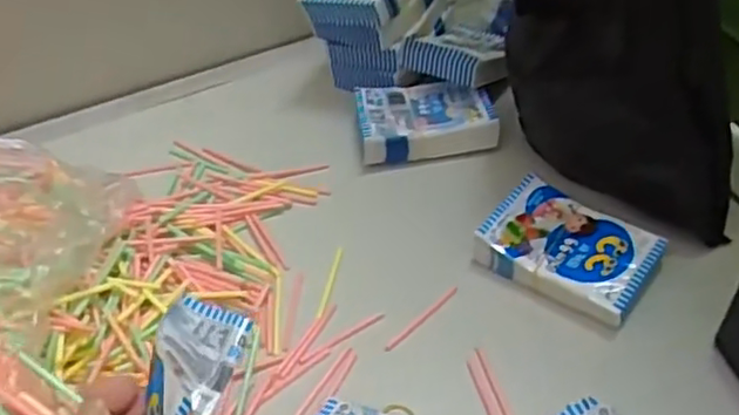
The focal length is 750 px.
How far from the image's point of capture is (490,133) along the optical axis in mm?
575

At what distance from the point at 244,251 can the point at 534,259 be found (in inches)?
7.97

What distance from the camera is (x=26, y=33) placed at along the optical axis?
31.79 inches

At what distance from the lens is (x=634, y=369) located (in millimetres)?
511

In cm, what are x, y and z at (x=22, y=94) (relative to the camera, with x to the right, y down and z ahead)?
(-37.9, -12.4, 82.0)

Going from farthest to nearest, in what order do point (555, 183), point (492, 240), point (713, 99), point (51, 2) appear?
1. point (51, 2)
2. point (555, 183)
3. point (492, 240)
4. point (713, 99)

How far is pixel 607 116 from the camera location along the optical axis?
485 millimetres

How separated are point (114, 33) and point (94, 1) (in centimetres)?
3.9

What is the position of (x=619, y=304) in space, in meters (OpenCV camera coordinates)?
(0.151, 0.058, 0.453)

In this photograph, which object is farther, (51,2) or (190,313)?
(51,2)

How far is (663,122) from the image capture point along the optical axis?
46.3 cm

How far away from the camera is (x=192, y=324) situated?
396 millimetres

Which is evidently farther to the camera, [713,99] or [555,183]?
[555,183]

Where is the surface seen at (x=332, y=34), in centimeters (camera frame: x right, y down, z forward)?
(-3.0, -14.2, 61.4)

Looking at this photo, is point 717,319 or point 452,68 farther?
point 452,68

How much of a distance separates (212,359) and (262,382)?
0.08 m

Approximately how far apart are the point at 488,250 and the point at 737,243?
0.16m

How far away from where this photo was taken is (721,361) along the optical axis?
446 mm

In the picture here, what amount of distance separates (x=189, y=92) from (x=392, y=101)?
202 mm

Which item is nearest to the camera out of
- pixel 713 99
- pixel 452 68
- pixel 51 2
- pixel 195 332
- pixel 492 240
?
pixel 195 332

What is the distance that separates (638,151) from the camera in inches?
18.99

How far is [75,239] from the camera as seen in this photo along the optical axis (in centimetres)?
46.0

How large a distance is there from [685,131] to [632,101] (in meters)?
0.04
